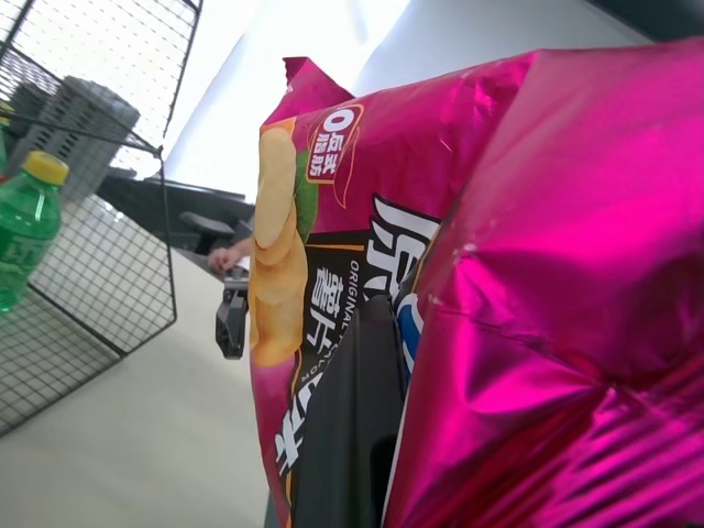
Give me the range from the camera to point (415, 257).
From the viewpoint of this photo, point (415, 257) is 102 millimeters away.

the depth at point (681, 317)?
From the lens, point (681, 317) is about 62 millimeters away.

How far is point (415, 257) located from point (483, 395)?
As the crow flies, point (415, 257) to point (483, 395) is 43 millimeters.

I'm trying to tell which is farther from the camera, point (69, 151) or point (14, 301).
In this photo, of point (69, 151) and point (14, 301), the more distant one is point (69, 151).

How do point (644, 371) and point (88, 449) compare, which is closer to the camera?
Of point (88, 449) and point (644, 371), the one nearer the lens is point (644, 371).

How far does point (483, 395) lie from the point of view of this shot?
The range from the camera to point (483, 395) is 65 millimeters.

